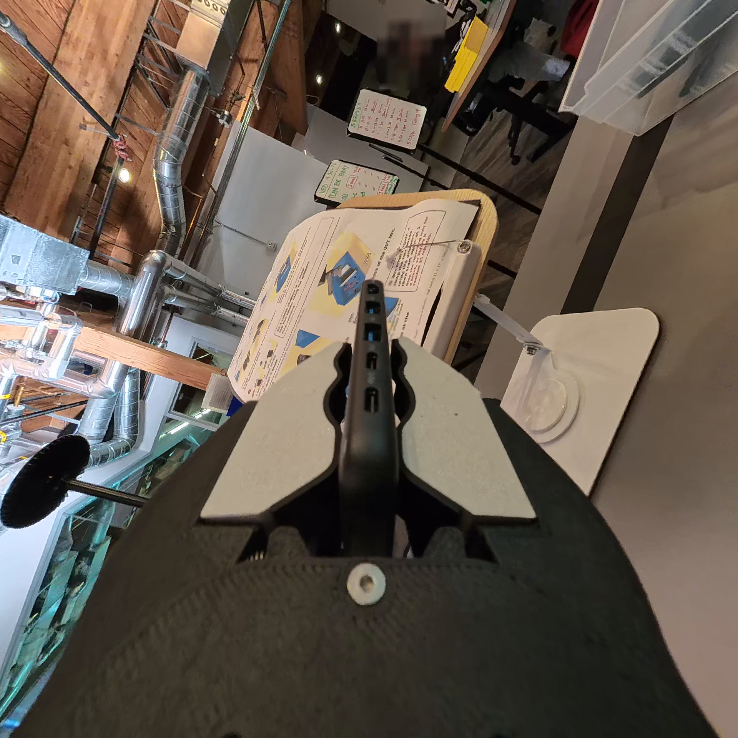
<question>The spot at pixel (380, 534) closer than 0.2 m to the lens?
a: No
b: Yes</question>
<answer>b</answer>
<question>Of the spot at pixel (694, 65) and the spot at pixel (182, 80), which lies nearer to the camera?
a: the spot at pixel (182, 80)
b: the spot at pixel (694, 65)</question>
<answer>b</answer>
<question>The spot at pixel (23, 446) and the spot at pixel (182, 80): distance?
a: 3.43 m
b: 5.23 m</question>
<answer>a</answer>
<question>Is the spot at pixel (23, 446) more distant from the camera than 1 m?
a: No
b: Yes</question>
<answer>b</answer>
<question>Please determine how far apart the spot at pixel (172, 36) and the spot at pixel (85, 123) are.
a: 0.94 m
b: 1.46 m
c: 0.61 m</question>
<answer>b</answer>
